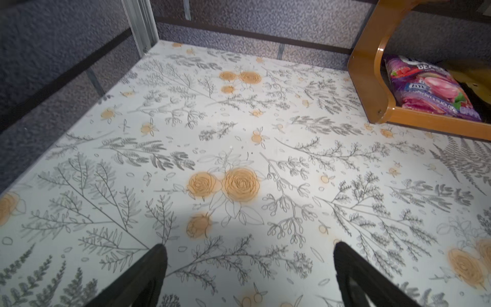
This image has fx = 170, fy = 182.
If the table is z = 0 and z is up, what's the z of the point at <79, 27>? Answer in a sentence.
The point at <79, 27> is 4 centimeters above the table.
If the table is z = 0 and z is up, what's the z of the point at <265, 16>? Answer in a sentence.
Measured up from the table, the point at <265, 16> is at 6 centimeters.
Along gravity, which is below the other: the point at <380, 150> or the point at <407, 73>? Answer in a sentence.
Of the point at <380, 150> and the point at <407, 73>, the point at <380, 150> is lower.
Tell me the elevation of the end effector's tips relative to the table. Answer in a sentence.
The tool tip's height over the table is 6 centimeters.
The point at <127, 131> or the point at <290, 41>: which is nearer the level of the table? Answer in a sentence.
Of the point at <127, 131> and the point at <290, 41>, the point at <127, 131> is lower.
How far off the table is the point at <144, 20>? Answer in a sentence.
The point at <144, 20> is 2 centimeters above the table.
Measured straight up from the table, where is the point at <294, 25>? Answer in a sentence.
The point at <294, 25> is 5 centimeters above the table.
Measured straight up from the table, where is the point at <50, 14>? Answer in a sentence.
The point at <50, 14> is 7 centimeters above the table.
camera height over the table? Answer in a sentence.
The camera is 16 centimeters above the table.
